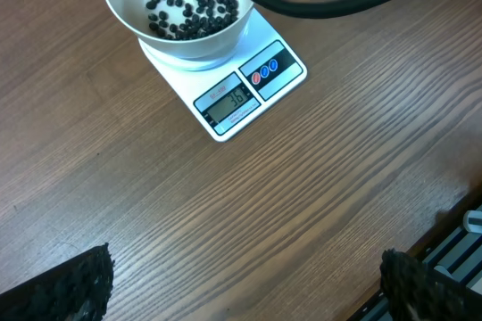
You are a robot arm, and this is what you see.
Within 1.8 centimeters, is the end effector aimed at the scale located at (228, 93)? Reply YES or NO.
NO.
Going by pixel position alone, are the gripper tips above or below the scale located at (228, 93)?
Below.
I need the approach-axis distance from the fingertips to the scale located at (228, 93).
29.2 centimeters.
